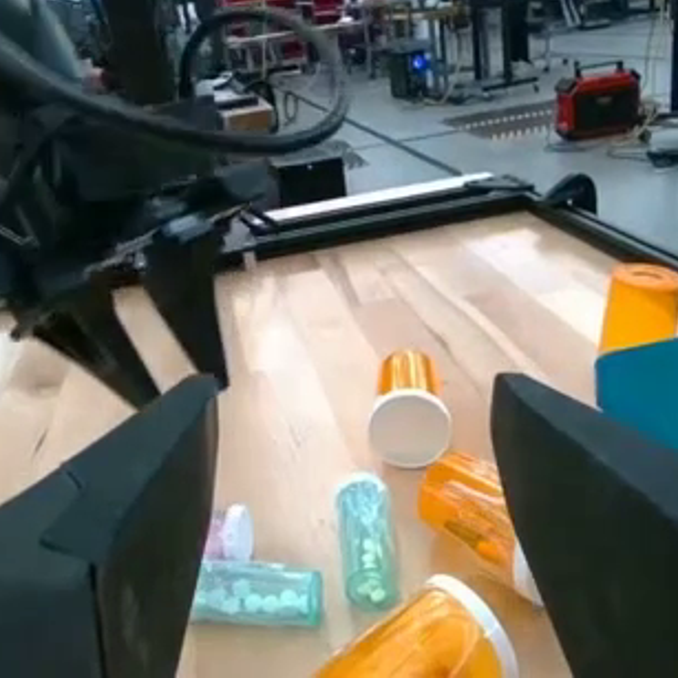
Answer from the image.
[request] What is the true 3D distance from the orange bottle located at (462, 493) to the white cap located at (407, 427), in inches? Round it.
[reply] 3 in
